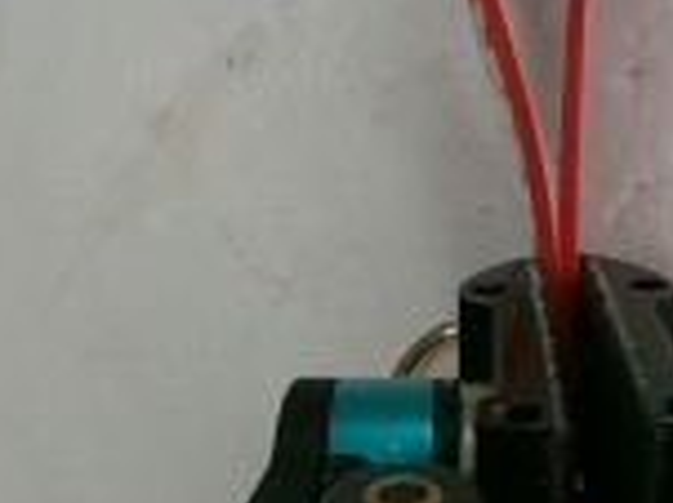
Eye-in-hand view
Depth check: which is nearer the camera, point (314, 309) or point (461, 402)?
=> point (461, 402)
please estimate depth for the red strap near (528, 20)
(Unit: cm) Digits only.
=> 13.0
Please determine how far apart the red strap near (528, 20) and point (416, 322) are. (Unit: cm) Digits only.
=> 4.4
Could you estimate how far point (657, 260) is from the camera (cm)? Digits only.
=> 11.2
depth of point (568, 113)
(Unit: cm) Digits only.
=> 12.3
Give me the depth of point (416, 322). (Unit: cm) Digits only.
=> 12.4
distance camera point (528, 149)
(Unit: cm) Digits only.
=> 12.4
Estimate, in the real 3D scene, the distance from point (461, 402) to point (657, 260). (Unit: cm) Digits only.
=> 3.7
